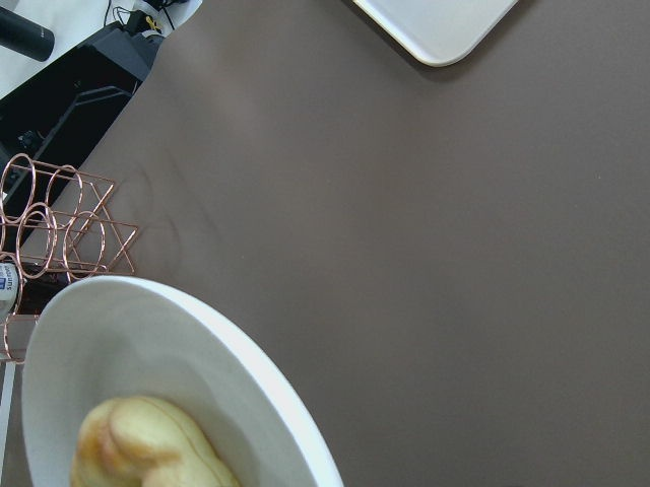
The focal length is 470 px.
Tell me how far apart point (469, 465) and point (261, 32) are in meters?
0.494

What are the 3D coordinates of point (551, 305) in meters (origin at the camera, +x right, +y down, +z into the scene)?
(0.170, 0.048, 0.354)

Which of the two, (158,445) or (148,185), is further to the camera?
(148,185)

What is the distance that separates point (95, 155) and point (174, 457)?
0.622 m

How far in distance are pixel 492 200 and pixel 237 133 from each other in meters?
0.305

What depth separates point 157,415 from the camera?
0.198m

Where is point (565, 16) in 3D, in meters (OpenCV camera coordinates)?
(0.190, -0.180, 0.372)

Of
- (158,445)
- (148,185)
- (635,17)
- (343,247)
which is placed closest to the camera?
(158,445)

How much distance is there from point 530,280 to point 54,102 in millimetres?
775

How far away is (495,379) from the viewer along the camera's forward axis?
0.369m

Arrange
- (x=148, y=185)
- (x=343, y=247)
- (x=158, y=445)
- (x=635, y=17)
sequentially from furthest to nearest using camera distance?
(x=148, y=185) → (x=343, y=247) → (x=635, y=17) → (x=158, y=445)

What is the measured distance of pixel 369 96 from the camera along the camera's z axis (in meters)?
0.459

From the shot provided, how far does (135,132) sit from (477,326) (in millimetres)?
524

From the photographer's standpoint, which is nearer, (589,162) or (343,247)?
(589,162)

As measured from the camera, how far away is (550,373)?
349 mm

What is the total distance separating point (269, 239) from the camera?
0.504m

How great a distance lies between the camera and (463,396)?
1.247 feet

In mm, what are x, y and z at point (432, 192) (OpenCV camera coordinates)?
(93, -44, 414)

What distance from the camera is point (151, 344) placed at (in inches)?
8.46

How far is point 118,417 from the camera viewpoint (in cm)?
19.5

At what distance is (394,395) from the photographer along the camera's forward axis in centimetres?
41.0

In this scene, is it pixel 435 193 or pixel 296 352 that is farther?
pixel 296 352

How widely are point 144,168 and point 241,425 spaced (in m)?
0.529
